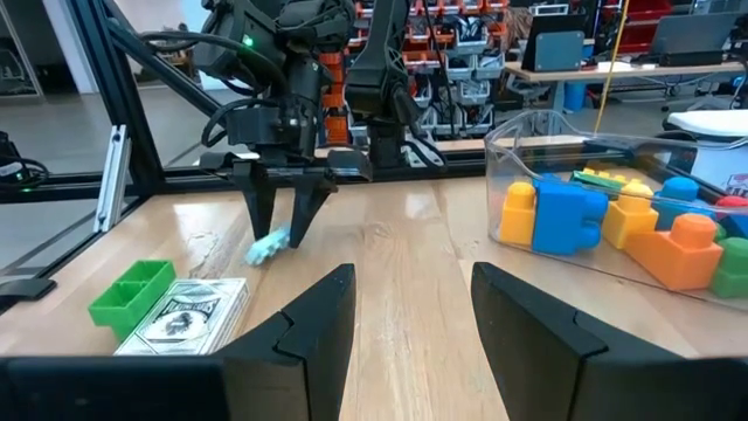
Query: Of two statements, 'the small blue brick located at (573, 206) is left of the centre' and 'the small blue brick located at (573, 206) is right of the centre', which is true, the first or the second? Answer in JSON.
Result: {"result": "the second"}
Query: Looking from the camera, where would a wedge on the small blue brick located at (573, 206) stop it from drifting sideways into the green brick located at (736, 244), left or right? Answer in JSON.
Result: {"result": "right"}
